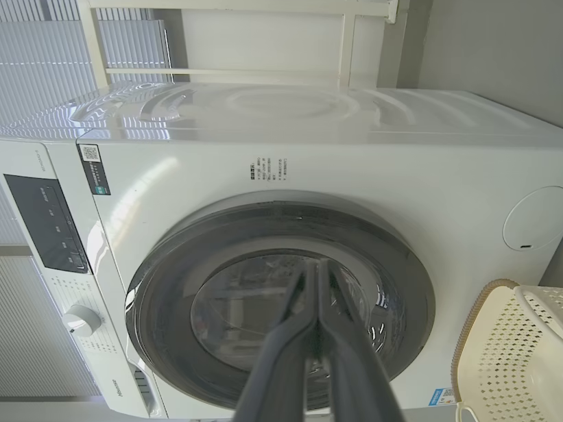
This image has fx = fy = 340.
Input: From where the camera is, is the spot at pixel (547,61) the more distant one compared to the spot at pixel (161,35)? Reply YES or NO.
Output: NO
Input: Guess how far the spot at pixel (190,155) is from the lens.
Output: 39.2 cm.
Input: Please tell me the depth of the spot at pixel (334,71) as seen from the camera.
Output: Maybe 106.0 cm.
